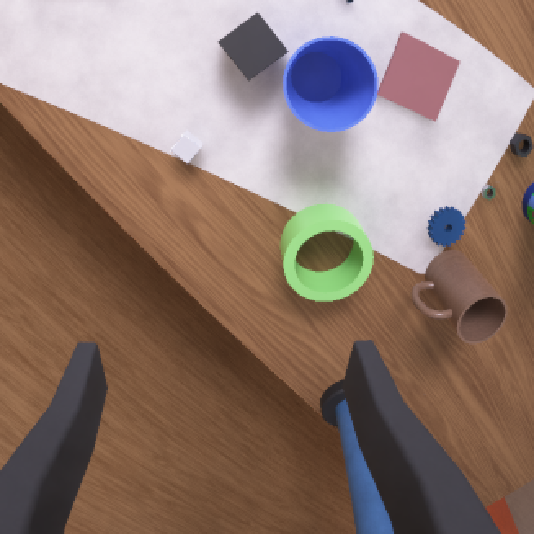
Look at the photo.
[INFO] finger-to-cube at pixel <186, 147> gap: 36.2 cm
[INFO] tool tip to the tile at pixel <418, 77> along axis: 36.5 cm
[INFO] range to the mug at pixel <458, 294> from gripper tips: 42.0 cm
